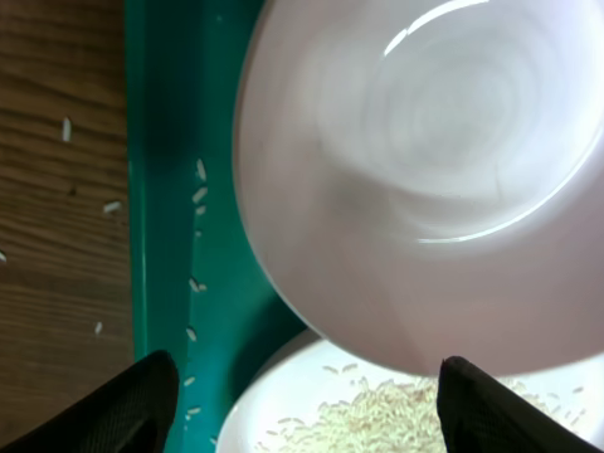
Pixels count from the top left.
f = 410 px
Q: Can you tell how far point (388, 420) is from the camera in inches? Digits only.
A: 7.1
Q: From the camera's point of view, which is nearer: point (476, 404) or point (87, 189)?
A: point (476, 404)
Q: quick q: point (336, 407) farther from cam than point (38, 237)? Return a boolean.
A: true
